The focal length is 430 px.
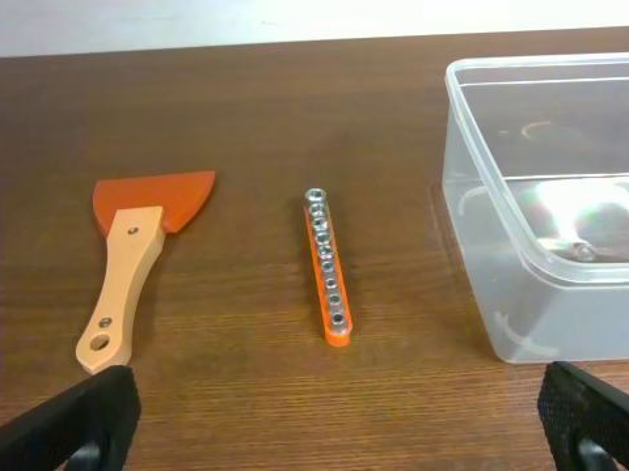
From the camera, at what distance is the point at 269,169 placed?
37.4 centimetres

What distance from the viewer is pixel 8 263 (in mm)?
315

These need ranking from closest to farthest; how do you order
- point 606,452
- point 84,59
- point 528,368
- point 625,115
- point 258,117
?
1. point 606,452
2. point 528,368
3. point 625,115
4. point 258,117
5. point 84,59

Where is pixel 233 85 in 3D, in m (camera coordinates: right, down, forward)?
(-0.090, -0.170, 0.489)

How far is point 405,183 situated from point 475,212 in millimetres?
112

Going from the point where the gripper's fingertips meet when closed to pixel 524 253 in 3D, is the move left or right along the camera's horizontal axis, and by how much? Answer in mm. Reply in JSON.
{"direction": "right", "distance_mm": 88}

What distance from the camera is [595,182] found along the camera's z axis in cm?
33.4

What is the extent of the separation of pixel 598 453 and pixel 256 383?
7.34 inches

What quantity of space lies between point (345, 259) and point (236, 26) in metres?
0.409

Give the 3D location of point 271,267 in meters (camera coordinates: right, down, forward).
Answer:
(-0.029, 0.022, 0.296)

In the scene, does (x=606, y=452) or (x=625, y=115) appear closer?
(x=606, y=452)

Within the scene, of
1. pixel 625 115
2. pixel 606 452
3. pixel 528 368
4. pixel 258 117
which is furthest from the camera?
pixel 258 117

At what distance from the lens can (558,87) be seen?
0.290 metres

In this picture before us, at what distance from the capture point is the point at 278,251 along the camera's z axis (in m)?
0.306

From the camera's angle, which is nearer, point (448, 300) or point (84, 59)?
point (448, 300)

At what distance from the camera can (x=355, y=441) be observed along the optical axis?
8.37 inches

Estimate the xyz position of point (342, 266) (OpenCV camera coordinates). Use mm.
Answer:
(20, 21, 293)

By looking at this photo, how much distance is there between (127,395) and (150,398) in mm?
160

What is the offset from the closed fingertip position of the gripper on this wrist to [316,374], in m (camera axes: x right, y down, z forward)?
(-0.004, 0.044, 0.144)

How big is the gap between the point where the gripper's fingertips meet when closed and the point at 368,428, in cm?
14.0

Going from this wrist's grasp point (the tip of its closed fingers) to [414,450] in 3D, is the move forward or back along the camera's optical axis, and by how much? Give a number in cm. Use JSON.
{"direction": "forward", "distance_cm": 11.2}

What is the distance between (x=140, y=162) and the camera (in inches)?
15.47

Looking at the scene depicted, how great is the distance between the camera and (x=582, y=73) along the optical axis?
0.926 ft

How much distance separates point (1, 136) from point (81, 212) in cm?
17.2

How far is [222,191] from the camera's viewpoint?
1.169 feet

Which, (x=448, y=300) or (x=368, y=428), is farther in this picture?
(x=448, y=300)

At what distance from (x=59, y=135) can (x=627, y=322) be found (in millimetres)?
489
